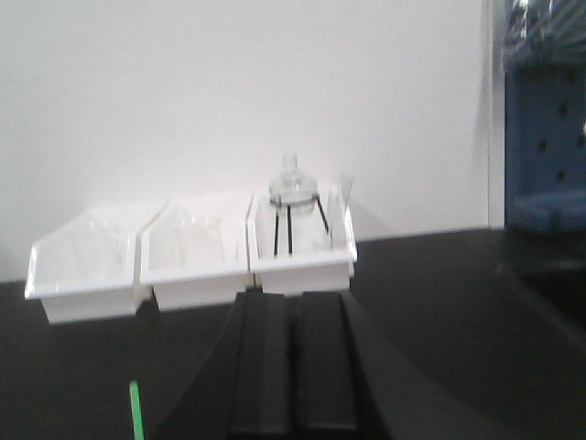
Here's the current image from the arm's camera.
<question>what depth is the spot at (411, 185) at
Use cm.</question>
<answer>Around 86.2 cm</answer>
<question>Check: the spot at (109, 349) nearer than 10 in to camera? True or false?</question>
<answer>False</answer>
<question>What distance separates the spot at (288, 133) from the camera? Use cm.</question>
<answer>Around 83.0 cm</answer>
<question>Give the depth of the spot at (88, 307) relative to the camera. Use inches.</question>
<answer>Around 26.3 in</answer>
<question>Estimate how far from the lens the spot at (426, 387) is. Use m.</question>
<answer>Around 0.077 m</answer>
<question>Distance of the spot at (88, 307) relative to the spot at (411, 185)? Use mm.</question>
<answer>Around 588 mm</answer>
